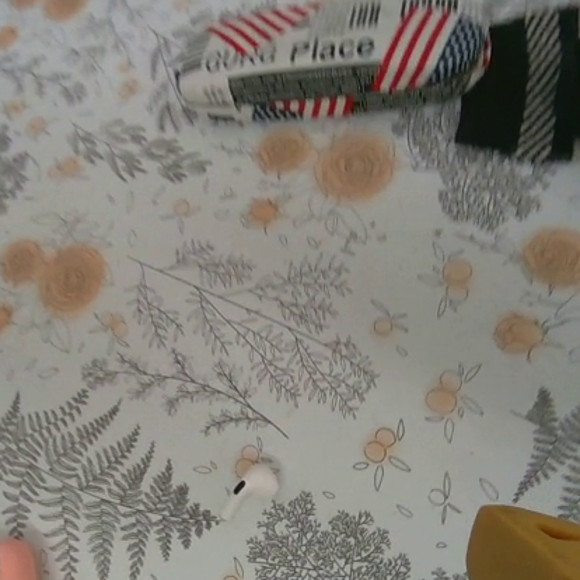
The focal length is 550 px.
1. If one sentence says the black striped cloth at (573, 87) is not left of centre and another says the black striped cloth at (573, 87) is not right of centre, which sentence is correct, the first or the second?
the first
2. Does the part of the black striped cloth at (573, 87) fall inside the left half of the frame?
no
